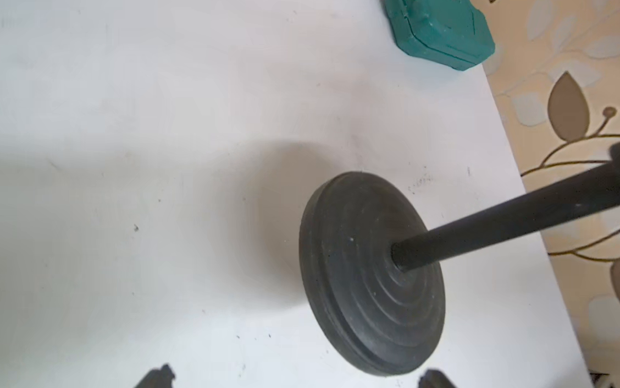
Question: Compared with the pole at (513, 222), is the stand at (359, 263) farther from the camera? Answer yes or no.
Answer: yes

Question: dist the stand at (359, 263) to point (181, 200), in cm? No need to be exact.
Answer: I'd say 12 centimeters.

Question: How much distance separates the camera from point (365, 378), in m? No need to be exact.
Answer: Around 0.29 meters.

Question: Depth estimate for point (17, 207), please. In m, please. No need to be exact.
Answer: Roughly 0.18 meters from the viewpoint.

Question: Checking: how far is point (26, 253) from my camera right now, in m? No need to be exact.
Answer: Somewhere near 0.18 meters.

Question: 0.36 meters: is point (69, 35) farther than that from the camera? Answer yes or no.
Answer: no

